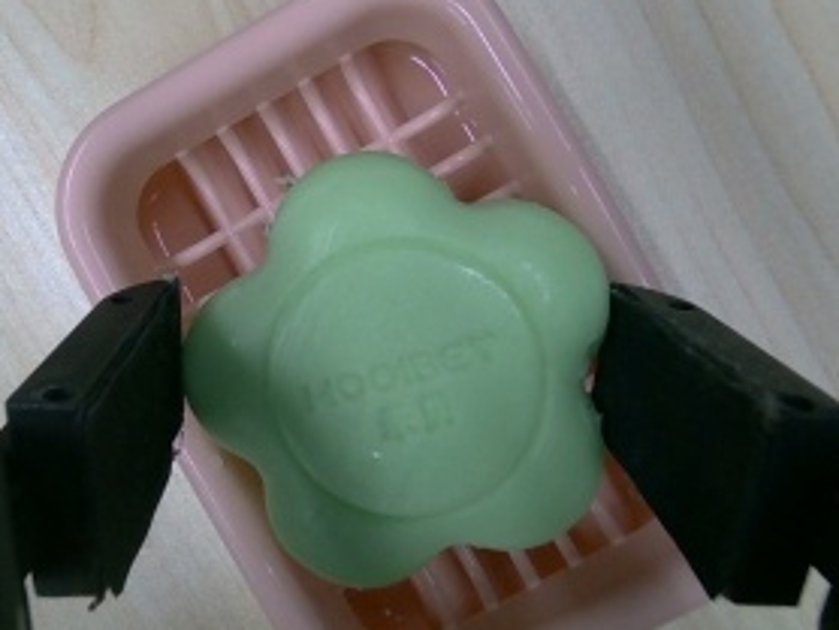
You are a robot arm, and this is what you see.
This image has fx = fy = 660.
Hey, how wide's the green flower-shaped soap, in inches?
Approximately 2.2 inches.

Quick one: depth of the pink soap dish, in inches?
Approximately 4.8 inches.

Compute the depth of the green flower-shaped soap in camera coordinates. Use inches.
Approximately 3.6 inches.

